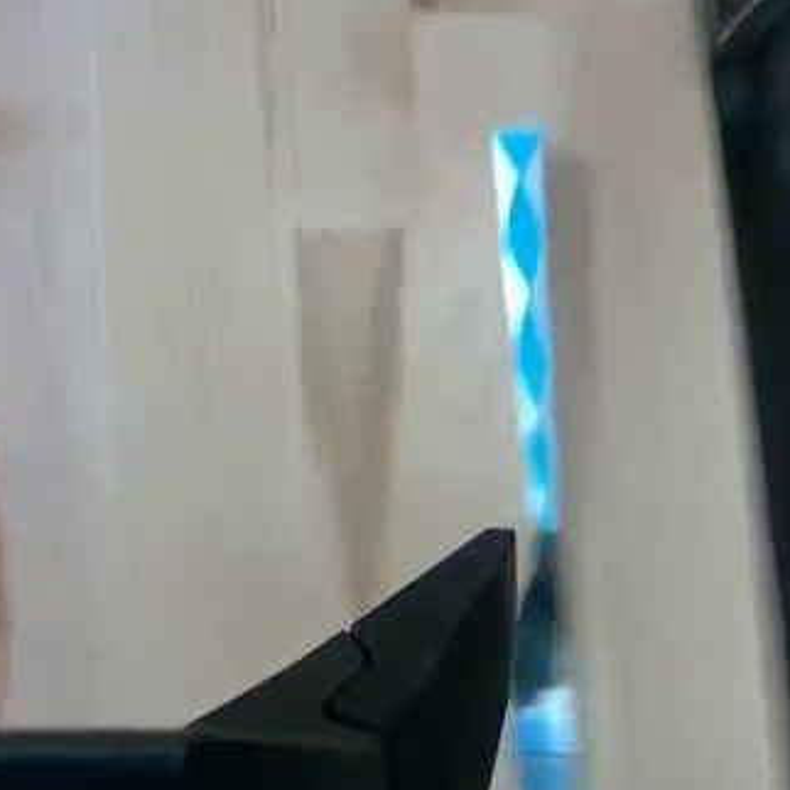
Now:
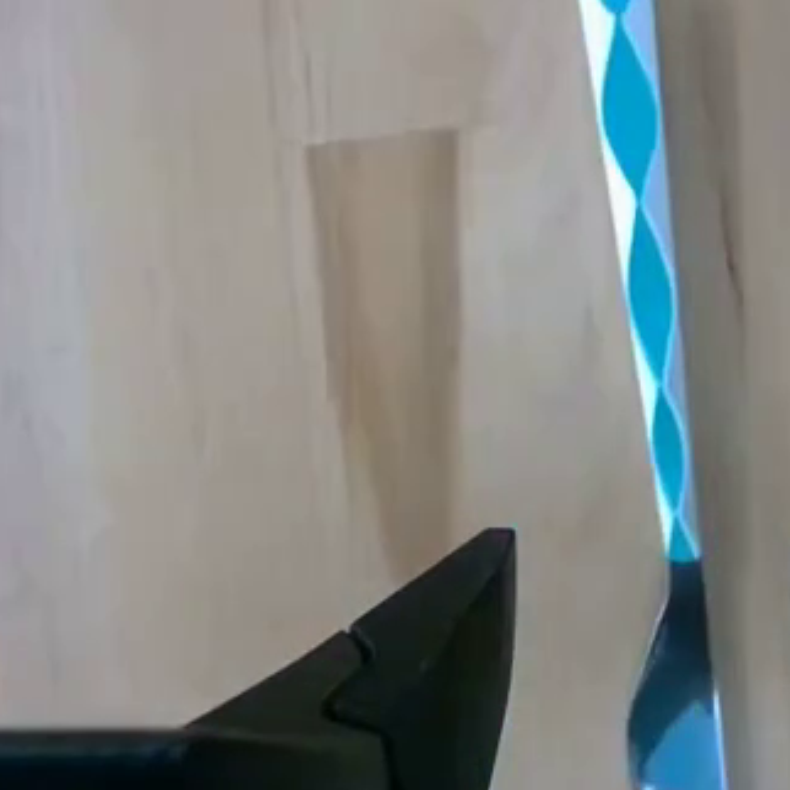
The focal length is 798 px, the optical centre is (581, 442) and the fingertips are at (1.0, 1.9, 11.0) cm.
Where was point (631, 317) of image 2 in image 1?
[517, 380]
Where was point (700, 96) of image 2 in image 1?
[569, 235]
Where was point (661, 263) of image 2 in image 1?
[541, 348]
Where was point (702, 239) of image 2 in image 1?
[569, 334]
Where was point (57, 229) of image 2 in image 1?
[96, 275]
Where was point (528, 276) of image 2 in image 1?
[447, 341]
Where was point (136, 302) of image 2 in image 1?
[156, 334]
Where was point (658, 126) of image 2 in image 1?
[541, 255]
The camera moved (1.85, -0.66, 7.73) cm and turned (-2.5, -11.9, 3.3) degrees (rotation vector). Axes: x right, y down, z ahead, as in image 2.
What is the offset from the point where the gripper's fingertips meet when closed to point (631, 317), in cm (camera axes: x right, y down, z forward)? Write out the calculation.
Match in image 1: (517, 380)
Lens distortion: small
Corrected for the turn = (517, 380) rotated by (2.5, 11.9, -3.3) degrees = (679, 343)
Disparity in x = 679 - 631 = 48 px
Pixels from centre = 679 - 581 = 98 px
Depth = (focal length * move right - pixels from centre * move ahead) / disparity = (798 * 1.85 - 98 * 7.73) / 48 = (1476.3 - 757.54) / 48 = 718.76 / 48 = 15.0 cm
Right of the camera = (x - centre x) * depth / focal length = (631 - 581) * 15.0 / 798 = 0.9 cm
Down from the camera = (y - centre y) * depth / focal length = (317 - 442) * 15.0 / 798 = -2.3 cm
From the fingertips = (right, down, depth) - fingertips = (0.9, -2.3, 15.0) - (1.0, 1.9, 11.0) = (-0.1, -4.2, 4.0) cm
Between the fingers? no
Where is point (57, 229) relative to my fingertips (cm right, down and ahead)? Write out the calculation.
Match in image 1: (96, 275)
Lens distortion: small
Corrected for the turn = (96, 275) rotated by (2.5, 11.9, -3.3) degrees = (288, 277)
Disparity in x = 288 - 57 = 231 px
Pixels from centre = 288 - 581 = -293 px
Depth = (focal length * move right - pixels from centre * move ahead) / disparity = (798 * 1.85 - (-293) * 7.73) / 231 = (1476.3 - (-2264.89)) / 231 = 3741.19 / 231 = 16.2 cm
Right of the camera ≈ -10.8 cm
Down from the camera ≈ -4.4 cm
From the fingertips = (right, down, depth) - fingertips = (-10.8, -4.4, 16.2) - (1.0, 1.9, 11.0) = (-11.8, -6.3, 5.2) cm
Between the fingers? no
